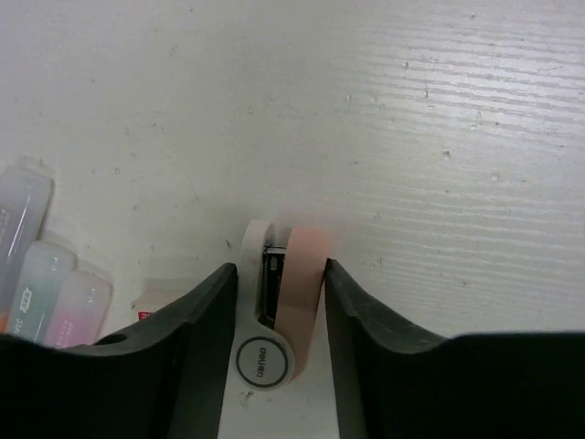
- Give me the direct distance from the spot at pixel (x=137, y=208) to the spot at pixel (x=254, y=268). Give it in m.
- 0.071m.
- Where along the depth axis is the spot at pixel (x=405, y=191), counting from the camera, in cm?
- 14.8cm.
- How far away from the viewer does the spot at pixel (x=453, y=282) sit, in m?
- 0.148m.
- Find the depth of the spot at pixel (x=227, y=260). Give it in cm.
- 16.6cm.
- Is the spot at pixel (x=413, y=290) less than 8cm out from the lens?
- Nope.
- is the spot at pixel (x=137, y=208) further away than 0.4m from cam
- Nope.
